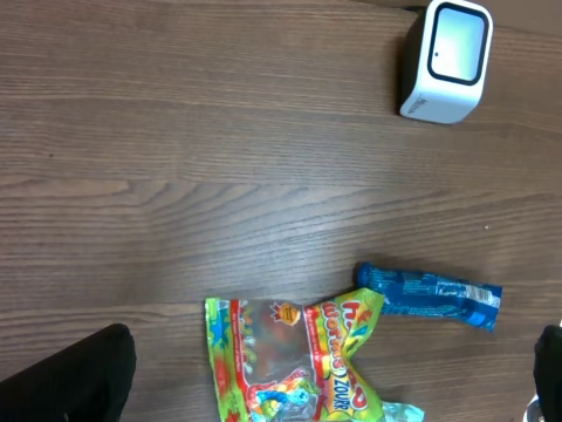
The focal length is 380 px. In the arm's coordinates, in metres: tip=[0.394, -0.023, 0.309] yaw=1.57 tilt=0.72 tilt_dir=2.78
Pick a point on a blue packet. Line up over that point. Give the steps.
Blue packet: pixel (423, 293)
Spot straight below the gripper: (237, 304)
Gap right in the image: about 0.199 m
Gap up in the image: about 0.013 m
Image right, in the arm's axes = (cos(yaw), sin(yaw)) = (cos(1.57), sin(1.57)) = (0.001, 1.000)
Image up, in the arm's axes = (-sin(yaw), cos(yaw)) = (-1.000, 0.001)
Move = gap right * image right + gap up * image up = 0.199 * (0.001, 1.000) + 0.013 * (-1.000, 0.001) = (-0.013, 0.199) m
Target = tip + move = (0.394, -0.023) + (-0.013, 0.199) = (0.381, 0.176) m
Distance to move = sqrt((-0.013)^2 + 0.199^2) = 0.199 m
Already lined up (within 0.02 m)? 0.199 >= 0.02, so no
